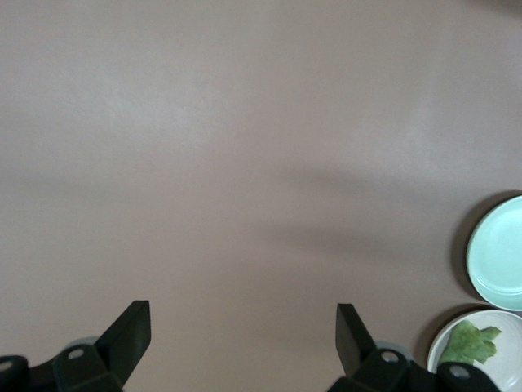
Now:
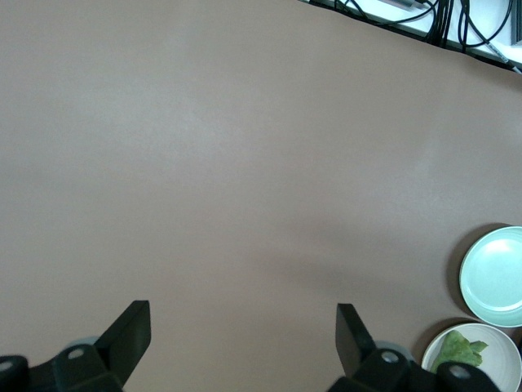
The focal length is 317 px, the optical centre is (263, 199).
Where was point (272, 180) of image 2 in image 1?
[233, 169]
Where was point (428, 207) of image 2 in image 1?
[425, 180]
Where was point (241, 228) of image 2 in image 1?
[202, 230]
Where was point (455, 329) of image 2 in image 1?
[464, 319]
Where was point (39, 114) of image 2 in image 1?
out of view
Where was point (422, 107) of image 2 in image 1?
[411, 56]
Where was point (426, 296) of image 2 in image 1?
[428, 284]
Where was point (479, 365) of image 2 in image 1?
[491, 356]
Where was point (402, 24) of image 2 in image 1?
out of view
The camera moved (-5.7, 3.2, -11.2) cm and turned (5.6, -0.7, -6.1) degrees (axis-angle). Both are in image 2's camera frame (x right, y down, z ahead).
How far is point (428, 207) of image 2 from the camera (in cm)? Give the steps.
Same point in image 1: (425, 180)
Lens distortion: small
With the camera's turn undone = (425, 180) rotated by (-5.6, 0.7, 6.1) degrees = (430, 229)
Disparity in y = 229 - 207 = 22 px
Pixels from centre = 229 - 199 = 30 px
Depth = (focal length · move down - pixels from centre · move ahead) / disparity = (317 · 3.2 - 30 · (-11.2)) / 22 = (1014.4 - (-336)) / 22 = 1350.4 / 22 = 61.4 cm
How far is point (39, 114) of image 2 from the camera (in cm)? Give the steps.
Same point in image 1: out of view, so can't triangulate
Depth by eye ≈ 59.1 cm
